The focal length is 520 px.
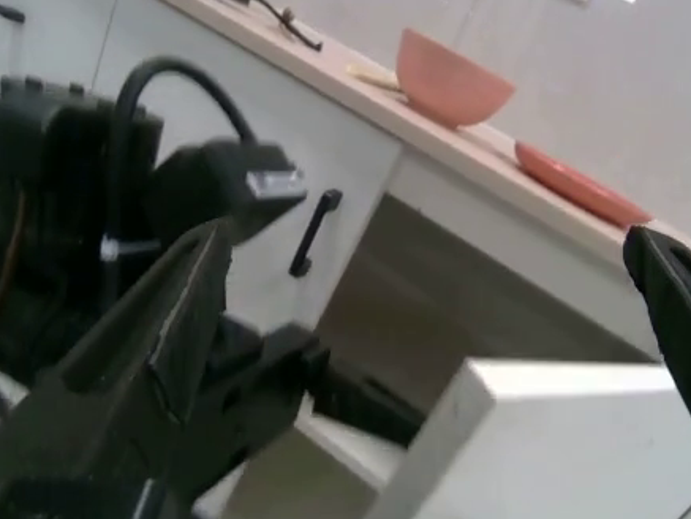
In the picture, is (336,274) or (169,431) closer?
(169,431)

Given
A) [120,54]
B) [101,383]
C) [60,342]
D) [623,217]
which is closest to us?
[101,383]

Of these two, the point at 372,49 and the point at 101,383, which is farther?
the point at 372,49

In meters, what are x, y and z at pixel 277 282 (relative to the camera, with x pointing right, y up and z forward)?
(-0.073, -0.025, 0.580)

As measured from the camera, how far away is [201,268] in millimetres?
108

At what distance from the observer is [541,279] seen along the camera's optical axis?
17.73 inches

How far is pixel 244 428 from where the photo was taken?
0.209 metres

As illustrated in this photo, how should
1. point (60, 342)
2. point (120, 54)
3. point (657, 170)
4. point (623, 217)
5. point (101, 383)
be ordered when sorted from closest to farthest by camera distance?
1. point (101, 383)
2. point (60, 342)
3. point (623, 217)
4. point (120, 54)
5. point (657, 170)

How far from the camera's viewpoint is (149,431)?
87 mm

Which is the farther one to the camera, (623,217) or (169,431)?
(623,217)

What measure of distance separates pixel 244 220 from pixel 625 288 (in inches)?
14.31

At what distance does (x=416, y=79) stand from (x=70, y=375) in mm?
535

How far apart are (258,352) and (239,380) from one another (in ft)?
0.044

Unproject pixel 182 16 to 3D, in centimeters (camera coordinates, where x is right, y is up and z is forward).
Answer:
(-17.4, 26.3, 57.4)

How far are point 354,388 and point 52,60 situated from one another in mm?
672

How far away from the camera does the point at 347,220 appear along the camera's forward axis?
528 millimetres

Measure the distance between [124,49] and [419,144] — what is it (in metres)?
0.385

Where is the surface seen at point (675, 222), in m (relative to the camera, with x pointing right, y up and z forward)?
(0.594, 0.067, 0.881)

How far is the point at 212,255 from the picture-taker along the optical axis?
0.375 feet

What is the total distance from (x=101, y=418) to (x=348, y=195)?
1.501 ft

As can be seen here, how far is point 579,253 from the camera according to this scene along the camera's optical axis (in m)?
0.428

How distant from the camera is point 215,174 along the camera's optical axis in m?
0.166

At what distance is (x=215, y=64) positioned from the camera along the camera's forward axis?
0.566 meters
